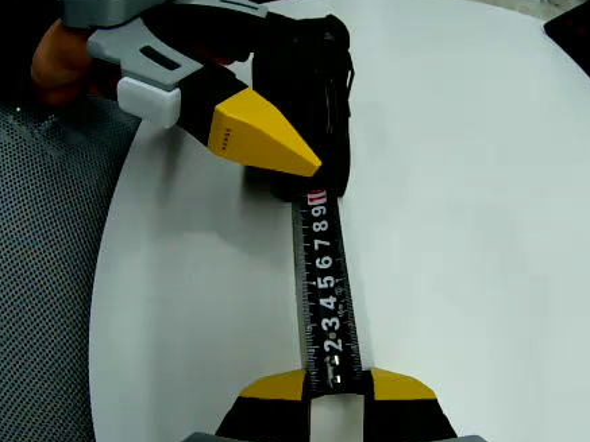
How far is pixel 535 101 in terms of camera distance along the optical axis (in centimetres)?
16.8

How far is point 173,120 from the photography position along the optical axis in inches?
4.48

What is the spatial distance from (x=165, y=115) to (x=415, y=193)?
0.446 ft

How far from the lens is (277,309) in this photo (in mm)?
138

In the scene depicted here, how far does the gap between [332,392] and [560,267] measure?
0.148m

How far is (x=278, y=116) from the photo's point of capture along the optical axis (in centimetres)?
11.7

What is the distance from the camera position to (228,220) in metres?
0.166

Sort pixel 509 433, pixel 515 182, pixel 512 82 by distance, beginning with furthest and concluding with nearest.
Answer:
pixel 512 82 → pixel 515 182 → pixel 509 433

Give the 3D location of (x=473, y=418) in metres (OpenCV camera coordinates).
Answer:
(0.082, 0.097, 0.093)

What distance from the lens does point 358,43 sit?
0.236m

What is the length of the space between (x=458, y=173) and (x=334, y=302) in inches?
4.36

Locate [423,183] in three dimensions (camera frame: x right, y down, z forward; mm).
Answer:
(74, -22, 154)

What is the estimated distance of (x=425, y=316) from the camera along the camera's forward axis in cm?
12.2

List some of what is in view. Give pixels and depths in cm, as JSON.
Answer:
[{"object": "case", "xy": [307, 101], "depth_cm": 13.2}, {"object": "numbered blade", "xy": [326, 297], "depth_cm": 11.9}]

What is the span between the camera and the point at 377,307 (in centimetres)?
12.9

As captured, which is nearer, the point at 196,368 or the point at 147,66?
the point at 147,66

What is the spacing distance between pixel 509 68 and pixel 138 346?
38.1 centimetres
